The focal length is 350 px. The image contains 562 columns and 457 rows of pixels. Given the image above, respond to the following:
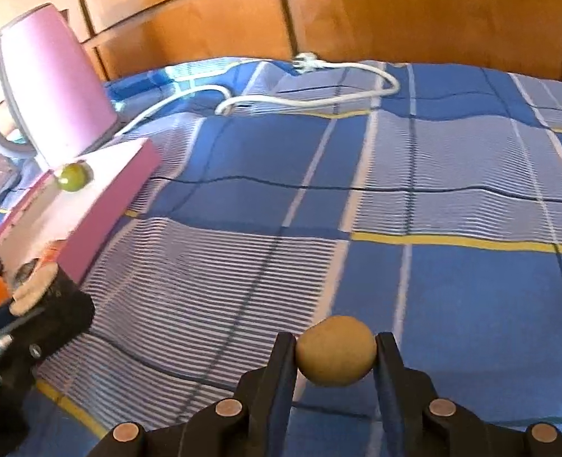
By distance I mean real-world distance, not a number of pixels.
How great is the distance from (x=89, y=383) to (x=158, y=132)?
28.4 centimetres

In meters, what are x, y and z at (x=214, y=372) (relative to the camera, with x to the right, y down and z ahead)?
(-0.033, 0.067, 0.151)

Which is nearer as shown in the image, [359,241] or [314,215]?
[359,241]

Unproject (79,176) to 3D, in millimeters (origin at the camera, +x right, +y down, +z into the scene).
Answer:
(-230, -60, 339)

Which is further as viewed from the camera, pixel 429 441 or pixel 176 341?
pixel 176 341

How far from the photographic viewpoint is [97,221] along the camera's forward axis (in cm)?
24.4

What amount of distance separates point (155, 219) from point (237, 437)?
8.53 inches

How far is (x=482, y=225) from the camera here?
0.585 feet

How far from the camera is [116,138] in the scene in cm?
42.8

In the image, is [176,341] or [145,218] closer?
[176,341]

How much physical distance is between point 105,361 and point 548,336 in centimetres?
23.1

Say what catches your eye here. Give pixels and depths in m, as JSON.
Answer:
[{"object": "small round tan fruit", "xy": [336, 350], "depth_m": 0.100}]

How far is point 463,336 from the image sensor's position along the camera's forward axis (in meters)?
0.133

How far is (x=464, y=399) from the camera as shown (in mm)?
111

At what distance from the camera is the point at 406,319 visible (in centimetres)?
14.8

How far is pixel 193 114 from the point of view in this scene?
35.9cm

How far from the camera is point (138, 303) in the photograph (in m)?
0.196

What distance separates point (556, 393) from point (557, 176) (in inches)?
6.73
